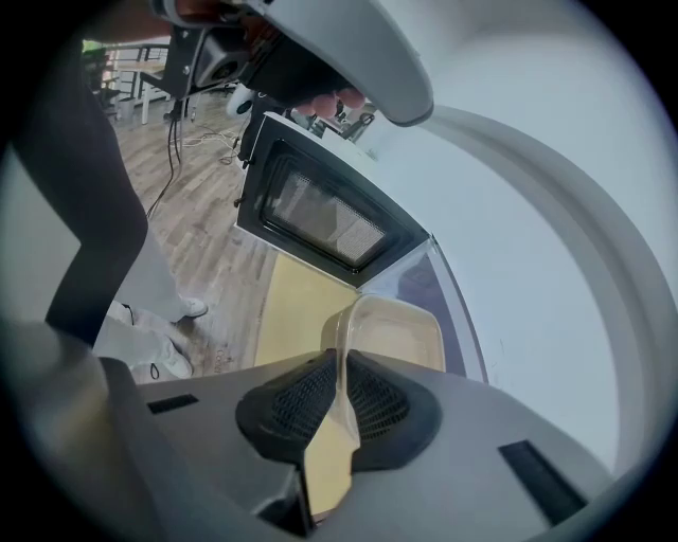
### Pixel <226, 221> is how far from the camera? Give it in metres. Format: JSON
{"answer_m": 1.013}

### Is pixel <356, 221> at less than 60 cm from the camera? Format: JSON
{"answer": true}

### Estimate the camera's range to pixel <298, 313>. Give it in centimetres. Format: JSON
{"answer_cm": 33.2}

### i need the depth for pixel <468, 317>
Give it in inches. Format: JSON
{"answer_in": 7.7}

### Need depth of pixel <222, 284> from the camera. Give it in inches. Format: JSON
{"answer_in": 33.4}

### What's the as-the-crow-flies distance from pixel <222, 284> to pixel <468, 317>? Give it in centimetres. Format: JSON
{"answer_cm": 111.8}

